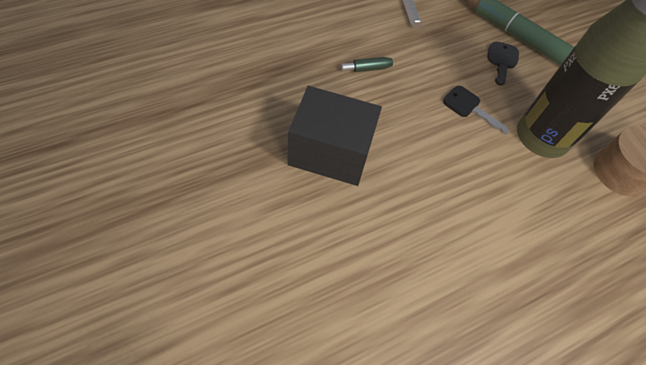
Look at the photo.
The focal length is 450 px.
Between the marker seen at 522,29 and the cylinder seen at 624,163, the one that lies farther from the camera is the marker.
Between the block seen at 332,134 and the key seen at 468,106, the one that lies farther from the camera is the key.
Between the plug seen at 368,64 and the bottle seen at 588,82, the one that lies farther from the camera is the plug.
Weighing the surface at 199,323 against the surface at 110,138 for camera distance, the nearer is the surface at 199,323.
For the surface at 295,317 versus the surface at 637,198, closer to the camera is the surface at 295,317.
